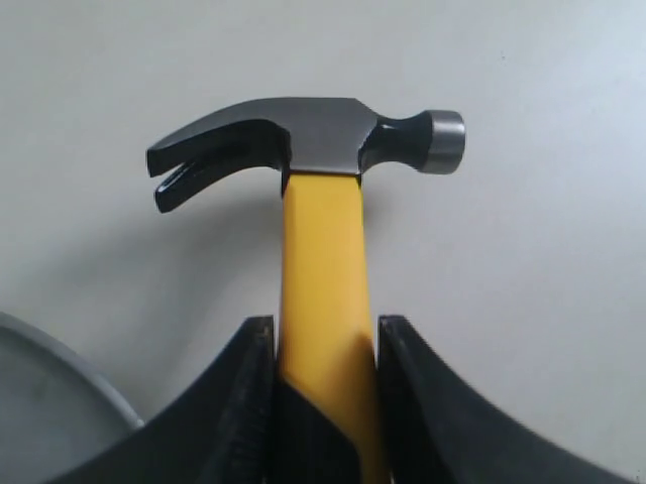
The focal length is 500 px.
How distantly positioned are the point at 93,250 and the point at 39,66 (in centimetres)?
9.2

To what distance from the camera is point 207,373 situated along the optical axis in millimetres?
89

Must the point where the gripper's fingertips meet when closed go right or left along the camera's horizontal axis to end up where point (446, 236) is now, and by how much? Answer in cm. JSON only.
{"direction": "right", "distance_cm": 5.2}

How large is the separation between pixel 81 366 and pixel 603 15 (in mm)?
288

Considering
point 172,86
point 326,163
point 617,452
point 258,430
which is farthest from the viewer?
point 172,86

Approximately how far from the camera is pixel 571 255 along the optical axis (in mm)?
216

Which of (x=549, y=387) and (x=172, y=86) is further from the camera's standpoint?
(x=172, y=86)

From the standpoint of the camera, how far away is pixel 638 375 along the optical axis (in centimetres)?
20.2

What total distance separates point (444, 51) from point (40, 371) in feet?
0.714

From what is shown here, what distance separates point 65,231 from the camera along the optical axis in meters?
0.204

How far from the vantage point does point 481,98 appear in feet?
0.777

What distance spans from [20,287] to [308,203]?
0.467 feet

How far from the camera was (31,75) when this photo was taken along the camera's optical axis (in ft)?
0.738

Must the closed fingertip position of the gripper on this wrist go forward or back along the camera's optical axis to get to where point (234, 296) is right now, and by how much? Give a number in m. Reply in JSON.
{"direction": "forward", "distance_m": 0.080}

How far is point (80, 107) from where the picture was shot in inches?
8.72

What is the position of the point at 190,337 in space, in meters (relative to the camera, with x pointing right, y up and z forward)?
(-0.051, -0.046, 0.193)

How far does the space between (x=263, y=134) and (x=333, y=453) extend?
8.6cm

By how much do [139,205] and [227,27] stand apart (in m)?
0.096

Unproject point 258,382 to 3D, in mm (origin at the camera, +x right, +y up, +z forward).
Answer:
(-11, -30, 91)

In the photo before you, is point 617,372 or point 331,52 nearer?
point 617,372

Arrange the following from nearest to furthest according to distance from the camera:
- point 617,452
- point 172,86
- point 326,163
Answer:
point 326,163 < point 617,452 < point 172,86

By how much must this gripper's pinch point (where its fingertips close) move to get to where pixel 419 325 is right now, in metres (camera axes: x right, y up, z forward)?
(0.038, -0.011, 0.082)

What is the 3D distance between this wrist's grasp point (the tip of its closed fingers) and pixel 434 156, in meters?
0.063

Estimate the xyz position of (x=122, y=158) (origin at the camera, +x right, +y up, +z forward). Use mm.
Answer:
(-86, 26, 215)

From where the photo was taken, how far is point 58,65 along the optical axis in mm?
227

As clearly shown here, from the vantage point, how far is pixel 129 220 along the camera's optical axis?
207 mm

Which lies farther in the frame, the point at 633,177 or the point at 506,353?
the point at 633,177
